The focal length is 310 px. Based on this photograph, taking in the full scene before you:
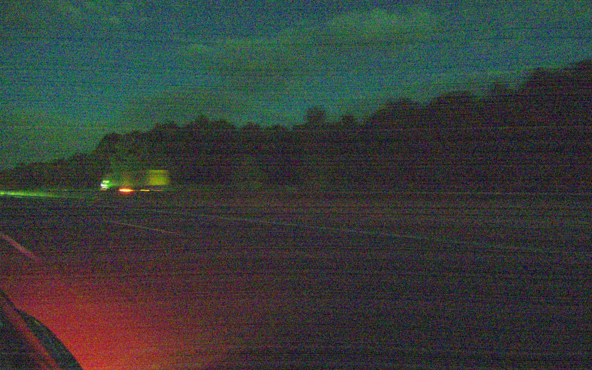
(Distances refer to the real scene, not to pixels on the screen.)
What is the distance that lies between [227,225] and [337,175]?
4248 cm

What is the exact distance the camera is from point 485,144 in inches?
1921

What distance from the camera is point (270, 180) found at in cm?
7452

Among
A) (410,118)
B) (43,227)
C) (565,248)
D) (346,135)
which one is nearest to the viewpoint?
(565,248)

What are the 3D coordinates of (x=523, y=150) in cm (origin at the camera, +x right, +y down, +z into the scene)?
(3270, -461, 4339)

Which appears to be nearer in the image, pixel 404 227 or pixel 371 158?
pixel 404 227

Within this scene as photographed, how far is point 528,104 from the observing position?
4315 cm

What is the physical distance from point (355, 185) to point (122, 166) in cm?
5358

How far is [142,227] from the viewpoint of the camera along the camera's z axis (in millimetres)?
11465

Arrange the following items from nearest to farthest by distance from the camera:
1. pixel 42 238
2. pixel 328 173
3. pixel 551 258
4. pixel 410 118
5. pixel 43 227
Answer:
pixel 551 258, pixel 42 238, pixel 43 227, pixel 328 173, pixel 410 118

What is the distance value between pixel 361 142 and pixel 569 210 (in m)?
54.2

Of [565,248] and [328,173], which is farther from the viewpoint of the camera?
[328,173]

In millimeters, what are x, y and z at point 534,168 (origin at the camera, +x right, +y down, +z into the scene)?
(33401, -2101, 42190)

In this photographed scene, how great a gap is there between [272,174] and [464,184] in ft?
135

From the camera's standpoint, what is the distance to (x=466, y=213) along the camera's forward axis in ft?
28.7

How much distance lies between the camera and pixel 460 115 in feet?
172

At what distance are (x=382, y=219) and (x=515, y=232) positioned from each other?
363cm

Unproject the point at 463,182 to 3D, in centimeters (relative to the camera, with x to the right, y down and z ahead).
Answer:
(2961, -14, 5299)

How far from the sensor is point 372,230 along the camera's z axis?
989 cm

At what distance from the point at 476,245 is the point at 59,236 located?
38.4 feet

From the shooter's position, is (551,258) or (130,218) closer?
(551,258)

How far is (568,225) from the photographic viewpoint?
7.29 meters

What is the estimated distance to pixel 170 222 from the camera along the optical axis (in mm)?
12707
